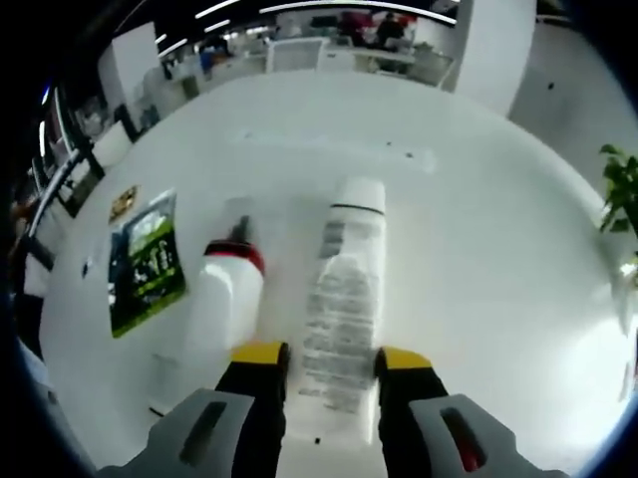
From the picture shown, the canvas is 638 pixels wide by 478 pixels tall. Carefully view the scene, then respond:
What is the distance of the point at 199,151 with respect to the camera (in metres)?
0.251

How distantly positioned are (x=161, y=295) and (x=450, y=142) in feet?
1.351

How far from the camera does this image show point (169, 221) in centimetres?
17.4

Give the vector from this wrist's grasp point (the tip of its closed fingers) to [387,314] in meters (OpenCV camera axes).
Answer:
(0.026, -0.012, 0.006)

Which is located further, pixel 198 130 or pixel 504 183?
pixel 198 130

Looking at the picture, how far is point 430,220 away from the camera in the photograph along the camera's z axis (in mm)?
177

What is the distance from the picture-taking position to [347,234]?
0.429 feet

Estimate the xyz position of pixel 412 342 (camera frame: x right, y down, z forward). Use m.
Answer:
(0.053, 0.061, 0.123)

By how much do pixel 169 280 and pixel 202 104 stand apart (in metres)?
0.587

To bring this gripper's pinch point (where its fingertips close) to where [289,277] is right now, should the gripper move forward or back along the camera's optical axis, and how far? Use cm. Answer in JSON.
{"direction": "forward", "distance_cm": 2.0}

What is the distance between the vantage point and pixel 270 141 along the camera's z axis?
248 millimetres

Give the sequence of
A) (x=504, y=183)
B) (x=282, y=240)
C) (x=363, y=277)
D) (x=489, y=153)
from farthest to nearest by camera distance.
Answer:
(x=489, y=153)
(x=504, y=183)
(x=282, y=240)
(x=363, y=277)

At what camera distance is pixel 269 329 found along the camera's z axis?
12.8 cm

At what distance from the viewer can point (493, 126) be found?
0.367 metres

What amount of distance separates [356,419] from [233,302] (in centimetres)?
9.0

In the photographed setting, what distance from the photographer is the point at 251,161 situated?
22.4cm

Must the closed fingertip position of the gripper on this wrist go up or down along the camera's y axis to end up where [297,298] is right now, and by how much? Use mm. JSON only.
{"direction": "up", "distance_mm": 23}

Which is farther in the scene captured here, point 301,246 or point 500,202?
point 500,202

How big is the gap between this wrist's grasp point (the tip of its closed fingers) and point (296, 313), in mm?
38

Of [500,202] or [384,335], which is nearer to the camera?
[384,335]

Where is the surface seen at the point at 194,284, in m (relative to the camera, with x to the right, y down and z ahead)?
(-0.109, 0.027, 0.142)

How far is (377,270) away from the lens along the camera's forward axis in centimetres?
12.1

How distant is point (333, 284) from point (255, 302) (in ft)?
0.154

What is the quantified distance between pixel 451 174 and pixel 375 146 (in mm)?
101

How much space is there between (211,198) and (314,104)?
27.6cm

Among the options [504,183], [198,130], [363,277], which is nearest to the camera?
[363,277]

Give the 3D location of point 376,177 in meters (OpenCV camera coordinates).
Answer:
(0.046, -0.074, 0.206)
